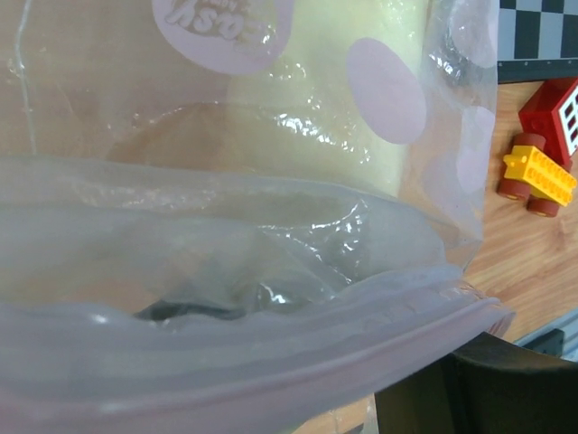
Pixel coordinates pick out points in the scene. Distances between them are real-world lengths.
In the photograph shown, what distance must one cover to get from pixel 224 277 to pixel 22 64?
133 millimetres

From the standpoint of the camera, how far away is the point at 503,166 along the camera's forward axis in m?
0.373

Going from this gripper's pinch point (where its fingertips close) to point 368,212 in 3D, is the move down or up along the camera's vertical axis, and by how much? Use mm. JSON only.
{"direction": "up", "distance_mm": 21}

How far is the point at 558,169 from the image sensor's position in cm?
37.0

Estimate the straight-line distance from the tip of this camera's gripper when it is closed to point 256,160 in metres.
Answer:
0.097

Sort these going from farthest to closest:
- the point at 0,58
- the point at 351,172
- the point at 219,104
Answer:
the point at 351,172
the point at 219,104
the point at 0,58

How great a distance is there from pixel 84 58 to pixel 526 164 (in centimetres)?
35.2

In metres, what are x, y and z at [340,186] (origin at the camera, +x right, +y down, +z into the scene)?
(0.033, -0.019, 0.251)

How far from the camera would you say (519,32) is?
0.293 m

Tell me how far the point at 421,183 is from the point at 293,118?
0.419 ft

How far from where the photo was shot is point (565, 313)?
0.500 m

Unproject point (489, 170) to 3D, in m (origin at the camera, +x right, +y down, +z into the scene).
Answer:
(0.191, -0.044, 0.363)

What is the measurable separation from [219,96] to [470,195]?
242 mm

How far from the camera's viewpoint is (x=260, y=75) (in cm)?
22.3

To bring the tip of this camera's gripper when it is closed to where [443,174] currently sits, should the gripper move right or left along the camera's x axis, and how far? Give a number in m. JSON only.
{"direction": "right", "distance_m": 0.125}

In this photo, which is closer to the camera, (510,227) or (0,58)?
(0,58)

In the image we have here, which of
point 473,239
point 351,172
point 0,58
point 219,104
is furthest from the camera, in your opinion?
point 473,239

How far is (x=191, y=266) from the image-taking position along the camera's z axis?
19.9 centimetres

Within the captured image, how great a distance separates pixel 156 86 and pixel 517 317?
44.6 cm

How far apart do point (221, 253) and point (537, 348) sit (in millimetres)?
441

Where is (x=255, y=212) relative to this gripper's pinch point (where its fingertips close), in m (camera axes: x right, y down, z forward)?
(-0.022, -0.022, 0.071)

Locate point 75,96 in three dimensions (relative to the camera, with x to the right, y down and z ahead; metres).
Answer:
(-0.101, -0.057, 0.187)

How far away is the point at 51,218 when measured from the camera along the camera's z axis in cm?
18.4

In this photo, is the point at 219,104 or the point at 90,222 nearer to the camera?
the point at 90,222

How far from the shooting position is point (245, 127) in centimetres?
22.3

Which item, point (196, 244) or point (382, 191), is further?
point (382, 191)

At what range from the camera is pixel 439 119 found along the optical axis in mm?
303
